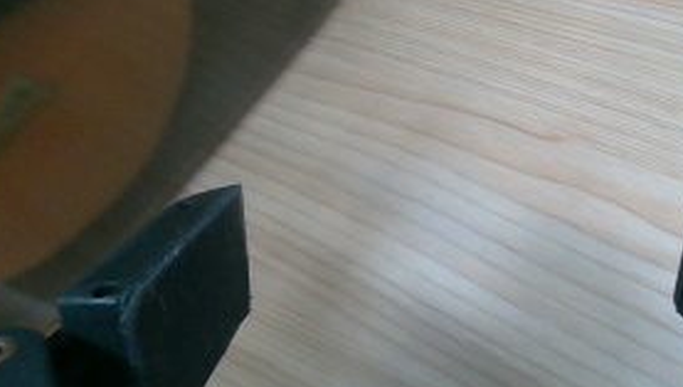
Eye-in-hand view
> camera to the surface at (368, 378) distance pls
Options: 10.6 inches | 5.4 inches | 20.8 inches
5.4 inches
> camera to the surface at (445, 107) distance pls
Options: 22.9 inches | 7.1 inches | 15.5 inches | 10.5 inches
7.1 inches
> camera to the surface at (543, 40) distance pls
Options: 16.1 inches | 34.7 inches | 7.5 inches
7.5 inches
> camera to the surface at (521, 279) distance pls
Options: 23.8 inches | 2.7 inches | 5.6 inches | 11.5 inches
5.6 inches
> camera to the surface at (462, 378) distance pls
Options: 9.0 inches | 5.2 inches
5.2 inches
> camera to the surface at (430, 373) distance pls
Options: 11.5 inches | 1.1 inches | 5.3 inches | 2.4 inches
5.3 inches
